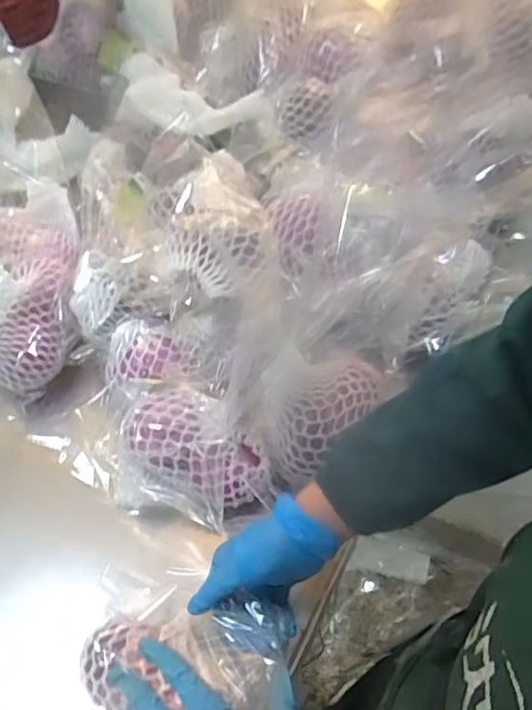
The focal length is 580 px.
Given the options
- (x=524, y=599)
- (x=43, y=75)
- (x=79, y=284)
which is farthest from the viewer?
(x=43, y=75)

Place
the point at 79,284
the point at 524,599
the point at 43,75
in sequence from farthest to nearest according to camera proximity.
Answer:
the point at 43,75 → the point at 79,284 → the point at 524,599

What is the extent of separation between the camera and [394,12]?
0.948 metres

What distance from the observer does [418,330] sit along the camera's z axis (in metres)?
0.679

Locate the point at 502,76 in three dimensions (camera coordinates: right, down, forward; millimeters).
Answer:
(260, -295, 828)

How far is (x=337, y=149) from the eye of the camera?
0.831m

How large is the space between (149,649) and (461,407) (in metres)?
0.266

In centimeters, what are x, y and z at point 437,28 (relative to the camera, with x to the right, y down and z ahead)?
(20.9, -39.6, 94.1)

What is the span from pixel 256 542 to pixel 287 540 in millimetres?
24

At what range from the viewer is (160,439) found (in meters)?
0.542

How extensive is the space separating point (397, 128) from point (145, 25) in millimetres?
441

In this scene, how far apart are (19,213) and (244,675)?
1.945 feet

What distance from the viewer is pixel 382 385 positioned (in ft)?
2.019

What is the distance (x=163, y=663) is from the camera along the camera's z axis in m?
0.318

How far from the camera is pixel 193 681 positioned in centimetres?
31.4

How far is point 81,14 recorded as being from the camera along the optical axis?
1.002m

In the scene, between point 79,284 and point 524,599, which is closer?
point 524,599

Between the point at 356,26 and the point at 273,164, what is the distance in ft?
0.934

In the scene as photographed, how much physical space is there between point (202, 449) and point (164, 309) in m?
0.154

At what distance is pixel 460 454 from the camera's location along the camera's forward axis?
1.410 feet

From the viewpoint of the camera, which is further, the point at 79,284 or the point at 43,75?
the point at 43,75

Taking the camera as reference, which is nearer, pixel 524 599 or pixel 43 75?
pixel 524 599

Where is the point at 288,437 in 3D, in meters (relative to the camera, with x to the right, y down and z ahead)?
(0.017, 0.087, 0.550)
